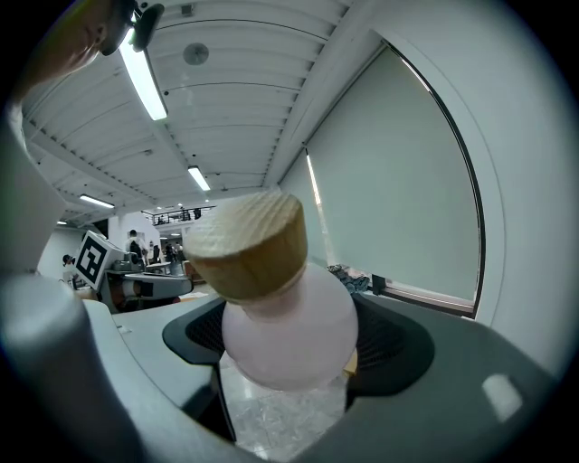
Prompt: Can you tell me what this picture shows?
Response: A fisheye view of a gripper holding a pale pink rounded object with a wooden top, inside a bright room with a white ceiling and people in the background.

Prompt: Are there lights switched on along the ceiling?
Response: Yes, they're on.

Prompt: depth of the pale pink round container at column 289, row 334
Use feet. Answer in a sentence.
Response: The camera is 0.2 feet from the pale pink round container at column 289, row 334.

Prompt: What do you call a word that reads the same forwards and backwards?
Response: It is called a palindrome.

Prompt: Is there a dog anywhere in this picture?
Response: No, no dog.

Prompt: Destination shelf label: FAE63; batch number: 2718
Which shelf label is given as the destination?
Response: The destination shelf label is FAE63.

